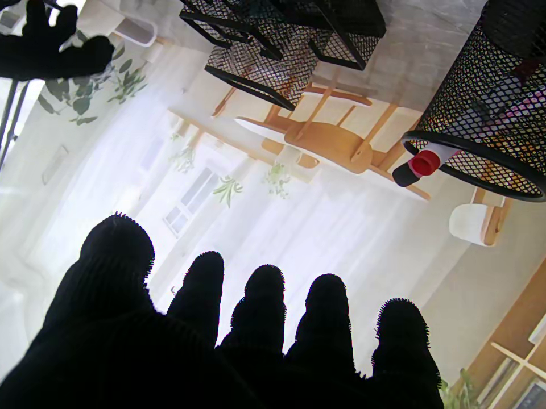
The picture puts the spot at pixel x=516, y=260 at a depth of 35 centimeters.
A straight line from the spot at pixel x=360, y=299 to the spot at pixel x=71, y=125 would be 108 centimeters long.
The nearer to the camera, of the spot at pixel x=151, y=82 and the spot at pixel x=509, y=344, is the spot at pixel x=509, y=344.
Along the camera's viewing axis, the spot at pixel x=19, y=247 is 93 centimeters out.
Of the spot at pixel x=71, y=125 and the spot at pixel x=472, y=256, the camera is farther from the spot at pixel x=71, y=125.
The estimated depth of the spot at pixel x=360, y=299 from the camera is 41 centimeters.
